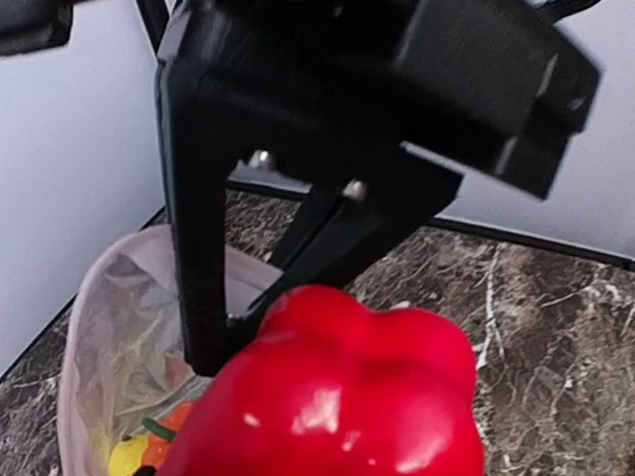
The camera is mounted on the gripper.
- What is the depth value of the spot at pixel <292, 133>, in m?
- 0.080 m
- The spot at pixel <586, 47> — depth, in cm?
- 37.7 cm
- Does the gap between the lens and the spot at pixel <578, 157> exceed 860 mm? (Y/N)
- N
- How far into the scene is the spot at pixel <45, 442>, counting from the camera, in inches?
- 15.1 in
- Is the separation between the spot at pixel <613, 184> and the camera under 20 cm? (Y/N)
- N
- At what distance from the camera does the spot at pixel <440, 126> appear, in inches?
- 3.1 in
